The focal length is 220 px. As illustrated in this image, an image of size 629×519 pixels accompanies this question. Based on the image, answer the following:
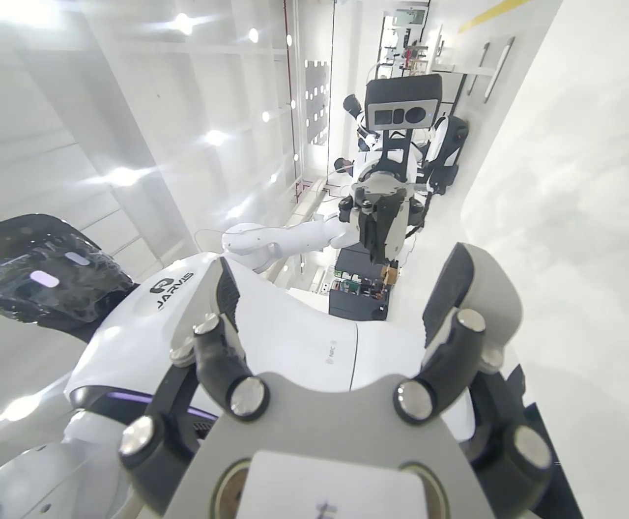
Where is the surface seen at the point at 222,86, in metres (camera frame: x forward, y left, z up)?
(4.546, 2.297, 3.251)

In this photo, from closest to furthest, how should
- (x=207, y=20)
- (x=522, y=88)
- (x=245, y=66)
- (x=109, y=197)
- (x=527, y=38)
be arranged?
(x=522, y=88), (x=527, y=38), (x=109, y=197), (x=207, y=20), (x=245, y=66)

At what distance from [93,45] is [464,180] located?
4.963 meters

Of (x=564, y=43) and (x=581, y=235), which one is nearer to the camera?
(x=581, y=235)

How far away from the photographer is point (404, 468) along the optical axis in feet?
0.158

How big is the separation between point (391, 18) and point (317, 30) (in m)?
1.991

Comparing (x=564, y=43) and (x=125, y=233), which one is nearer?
(x=564, y=43)

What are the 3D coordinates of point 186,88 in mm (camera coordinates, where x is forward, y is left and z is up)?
(3919, 2619, 2765)

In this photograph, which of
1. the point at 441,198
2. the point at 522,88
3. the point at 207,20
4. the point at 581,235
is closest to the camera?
the point at 581,235

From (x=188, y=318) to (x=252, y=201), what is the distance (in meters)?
6.349

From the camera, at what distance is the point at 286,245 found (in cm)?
61.6

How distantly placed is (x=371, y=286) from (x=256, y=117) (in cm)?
506.3

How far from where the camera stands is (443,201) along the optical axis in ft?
9.200

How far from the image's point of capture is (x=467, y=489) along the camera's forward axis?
45 millimetres

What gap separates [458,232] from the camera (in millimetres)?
2194

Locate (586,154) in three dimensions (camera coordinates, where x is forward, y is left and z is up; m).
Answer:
(0.259, -0.300, 0.105)

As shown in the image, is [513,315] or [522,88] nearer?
[513,315]

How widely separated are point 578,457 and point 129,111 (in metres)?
5.068

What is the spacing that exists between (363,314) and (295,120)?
6171 mm

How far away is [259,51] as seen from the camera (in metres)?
5.192

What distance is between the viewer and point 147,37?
3276 millimetres

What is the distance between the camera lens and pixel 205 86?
13.834 feet

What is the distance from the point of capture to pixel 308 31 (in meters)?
5.903
